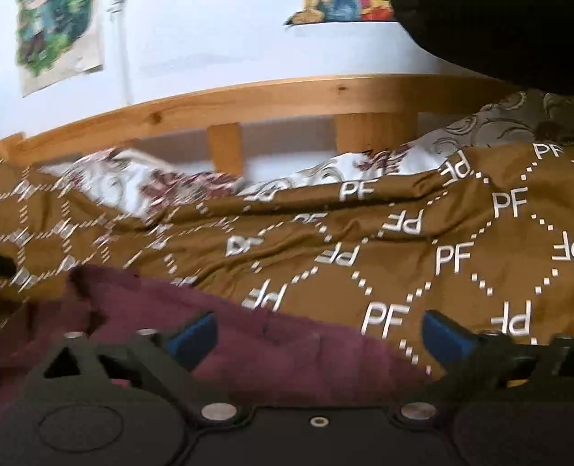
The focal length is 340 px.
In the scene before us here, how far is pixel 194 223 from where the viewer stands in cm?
39.1

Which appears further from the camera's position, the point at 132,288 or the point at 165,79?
the point at 165,79

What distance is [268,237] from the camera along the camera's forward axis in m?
0.323

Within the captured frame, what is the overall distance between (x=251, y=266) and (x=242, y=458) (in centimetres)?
26.9

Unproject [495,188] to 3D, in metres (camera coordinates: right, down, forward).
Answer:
(0.171, -0.037, 0.244)

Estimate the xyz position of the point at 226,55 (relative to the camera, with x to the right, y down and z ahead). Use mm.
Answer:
(-104, -285, 492)

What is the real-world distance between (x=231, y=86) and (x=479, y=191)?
37.0 cm

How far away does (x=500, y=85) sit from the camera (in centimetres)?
39.1

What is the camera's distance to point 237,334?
0.251 meters

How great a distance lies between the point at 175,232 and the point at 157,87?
0.311m

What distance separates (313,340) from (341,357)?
33 mm

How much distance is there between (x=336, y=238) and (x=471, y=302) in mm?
130

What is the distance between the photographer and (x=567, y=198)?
0.663 ft

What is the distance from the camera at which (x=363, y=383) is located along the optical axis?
0.189 meters

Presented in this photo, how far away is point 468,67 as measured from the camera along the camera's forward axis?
246mm

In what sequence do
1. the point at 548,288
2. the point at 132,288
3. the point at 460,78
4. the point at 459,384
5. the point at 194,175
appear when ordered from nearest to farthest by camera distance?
the point at 459,384, the point at 548,288, the point at 132,288, the point at 460,78, the point at 194,175

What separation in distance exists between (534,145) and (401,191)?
0.446 feet

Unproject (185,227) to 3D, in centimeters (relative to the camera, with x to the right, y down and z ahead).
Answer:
(-12.1, -0.7, 39.2)

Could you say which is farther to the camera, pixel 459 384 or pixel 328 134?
pixel 328 134

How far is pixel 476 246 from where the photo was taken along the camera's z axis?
0.241 metres

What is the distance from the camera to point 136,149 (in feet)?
1.708

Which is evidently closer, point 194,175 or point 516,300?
point 516,300

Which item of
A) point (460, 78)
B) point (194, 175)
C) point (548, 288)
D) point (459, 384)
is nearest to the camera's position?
point (459, 384)
